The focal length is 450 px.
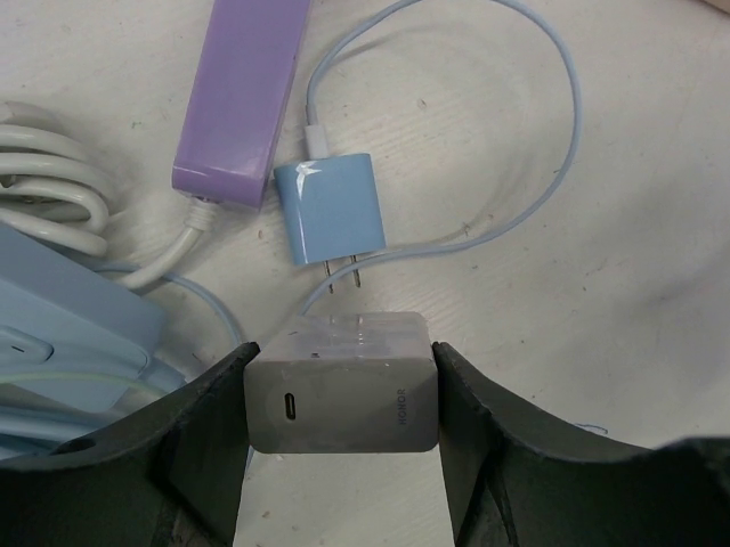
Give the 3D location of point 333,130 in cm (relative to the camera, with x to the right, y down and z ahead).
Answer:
(-1.8, -6.9, 20.9)

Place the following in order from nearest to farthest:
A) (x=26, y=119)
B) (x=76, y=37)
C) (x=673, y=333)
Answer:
(x=26, y=119) → (x=76, y=37) → (x=673, y=333)

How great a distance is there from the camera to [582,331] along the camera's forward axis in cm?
24.3

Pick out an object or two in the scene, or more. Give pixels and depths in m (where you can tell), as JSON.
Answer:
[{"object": "purple adapter", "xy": [240, 96], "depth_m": 0.153}, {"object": "white coiled cord", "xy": [50, 182]}, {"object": "light blue power strip", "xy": [69, 324], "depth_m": 0.148}, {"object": "pale blue cable", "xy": [576, 115]}, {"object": "small blue charger", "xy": [331, 211], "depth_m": 0.184}, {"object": "grey-white charger plug", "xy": [342, 400], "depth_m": 0.122}]

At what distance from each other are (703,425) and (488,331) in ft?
0.511

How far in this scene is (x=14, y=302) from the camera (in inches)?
5.55

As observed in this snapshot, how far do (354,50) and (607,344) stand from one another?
0.205 m

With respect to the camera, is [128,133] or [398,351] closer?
[398,351]

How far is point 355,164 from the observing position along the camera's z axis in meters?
0.184

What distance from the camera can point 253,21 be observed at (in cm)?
15.3

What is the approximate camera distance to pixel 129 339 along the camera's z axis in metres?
0.156

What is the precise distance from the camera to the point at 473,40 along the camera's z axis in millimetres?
222

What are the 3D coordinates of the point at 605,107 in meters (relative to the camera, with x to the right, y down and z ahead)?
(0.127, -0.092, 0.239)

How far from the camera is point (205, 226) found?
0.564 feet

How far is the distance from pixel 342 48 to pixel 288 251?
99 mm

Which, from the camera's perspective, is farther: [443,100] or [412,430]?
[443,100]

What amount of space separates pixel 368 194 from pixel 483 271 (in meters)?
0.078

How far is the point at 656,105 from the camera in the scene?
246 millimetres
